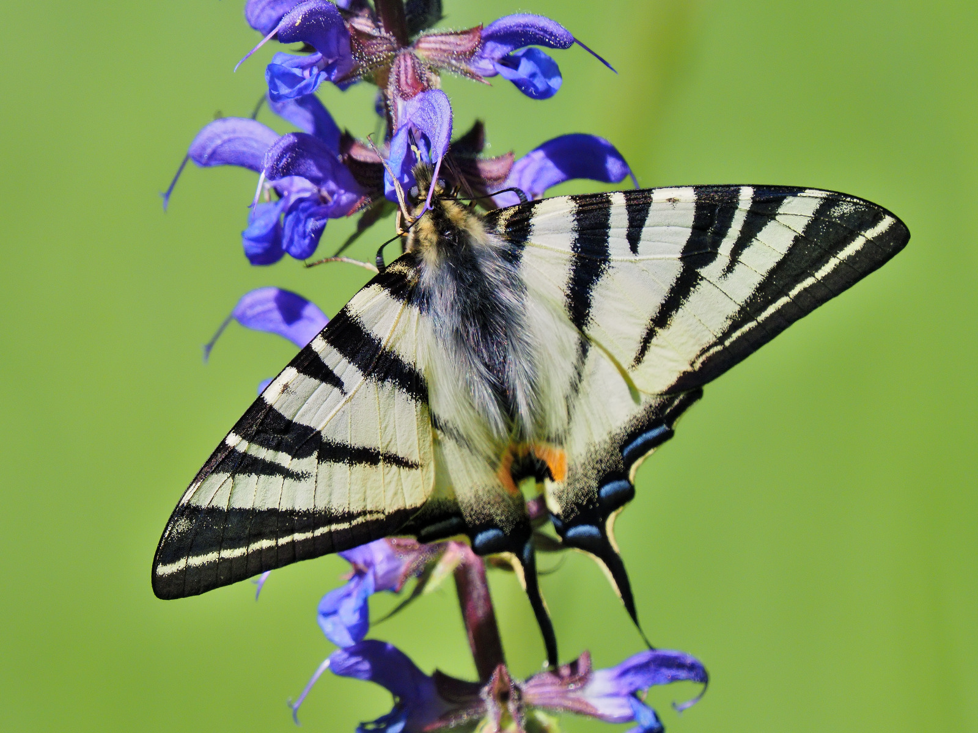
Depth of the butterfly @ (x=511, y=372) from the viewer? 0.120m
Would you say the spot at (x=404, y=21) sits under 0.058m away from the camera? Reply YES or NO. NO
